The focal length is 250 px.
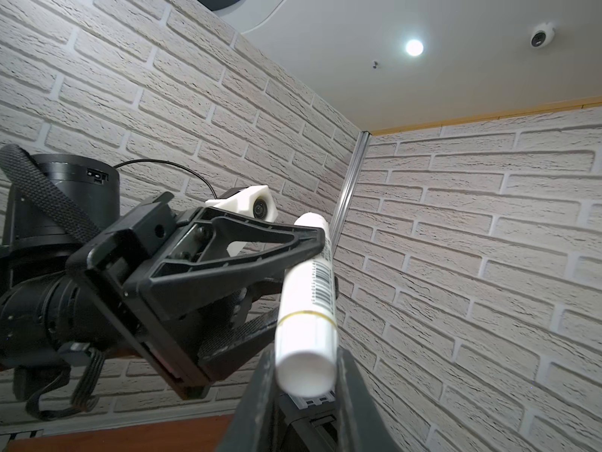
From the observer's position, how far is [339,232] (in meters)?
0.96

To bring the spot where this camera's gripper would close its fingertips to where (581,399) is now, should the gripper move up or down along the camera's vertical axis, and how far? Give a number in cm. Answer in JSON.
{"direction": "down", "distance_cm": 21.4}

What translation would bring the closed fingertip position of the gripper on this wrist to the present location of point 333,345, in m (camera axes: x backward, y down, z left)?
(0.006, -0.010, -0.008)

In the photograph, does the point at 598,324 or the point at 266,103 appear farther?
the point at 266,103

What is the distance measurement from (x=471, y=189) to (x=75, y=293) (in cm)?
73.8

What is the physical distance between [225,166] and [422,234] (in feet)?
1.91

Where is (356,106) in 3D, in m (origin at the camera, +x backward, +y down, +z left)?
(-0.808, -0.360, -0.181)

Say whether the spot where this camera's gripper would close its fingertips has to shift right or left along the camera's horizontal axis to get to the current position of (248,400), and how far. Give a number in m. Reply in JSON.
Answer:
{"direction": "left", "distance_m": 0.017}

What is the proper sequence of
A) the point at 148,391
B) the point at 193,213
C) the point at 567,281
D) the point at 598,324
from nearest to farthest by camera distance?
the point at 193,213 < the point at 598,324 < the point at 567,281 < the point at 148,391

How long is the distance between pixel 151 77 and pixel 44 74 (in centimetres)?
18.4

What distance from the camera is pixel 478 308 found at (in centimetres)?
54.9

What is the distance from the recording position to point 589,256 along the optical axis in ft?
1.42

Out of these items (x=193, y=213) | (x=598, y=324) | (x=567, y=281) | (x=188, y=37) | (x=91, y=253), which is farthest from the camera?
(x=188, y=37)

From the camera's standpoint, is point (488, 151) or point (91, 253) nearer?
point (91, 253)

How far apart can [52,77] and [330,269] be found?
2.310 ft

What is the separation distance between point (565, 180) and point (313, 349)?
660mm

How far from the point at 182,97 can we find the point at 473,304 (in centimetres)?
82.6

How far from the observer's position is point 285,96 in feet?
2.55

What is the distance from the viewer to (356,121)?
886 millimetres

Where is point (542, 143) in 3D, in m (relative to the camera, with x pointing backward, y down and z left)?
(-0.522, -0.164, -0.518)

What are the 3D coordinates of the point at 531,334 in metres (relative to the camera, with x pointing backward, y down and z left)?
(-0.471, 0.192, -0.439)

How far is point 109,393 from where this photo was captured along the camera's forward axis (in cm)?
66.8

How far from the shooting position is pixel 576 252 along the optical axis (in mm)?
446

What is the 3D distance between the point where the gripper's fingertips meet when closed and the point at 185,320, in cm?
7.5

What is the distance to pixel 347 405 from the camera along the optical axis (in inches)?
2.78

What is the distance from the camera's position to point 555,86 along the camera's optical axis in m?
0.48

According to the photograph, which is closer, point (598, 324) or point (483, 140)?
point (598, 324)
